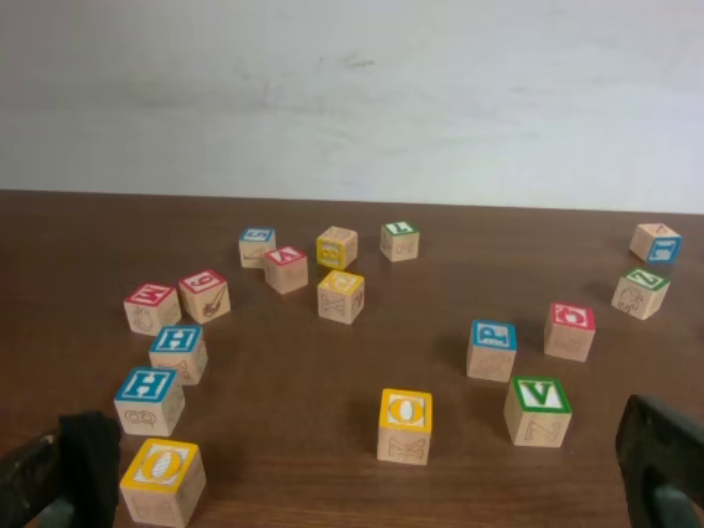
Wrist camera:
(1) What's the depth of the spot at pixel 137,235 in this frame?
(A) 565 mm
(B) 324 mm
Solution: (A) 565 mm
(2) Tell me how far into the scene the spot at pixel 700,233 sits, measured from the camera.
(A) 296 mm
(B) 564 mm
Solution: (B) 564 mm
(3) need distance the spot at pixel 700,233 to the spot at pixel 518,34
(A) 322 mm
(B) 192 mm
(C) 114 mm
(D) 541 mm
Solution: (A) 322 mm
